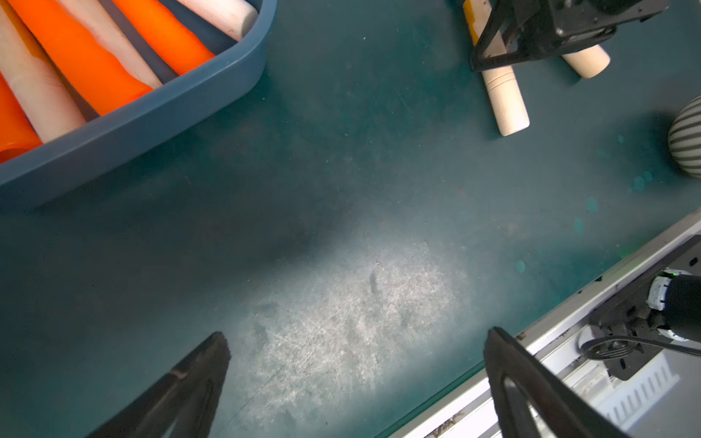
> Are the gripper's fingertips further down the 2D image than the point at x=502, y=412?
No.
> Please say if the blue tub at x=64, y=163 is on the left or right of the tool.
Left.
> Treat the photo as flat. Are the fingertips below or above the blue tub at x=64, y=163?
Below.
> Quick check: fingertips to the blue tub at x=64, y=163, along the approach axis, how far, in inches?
2.4 inches.
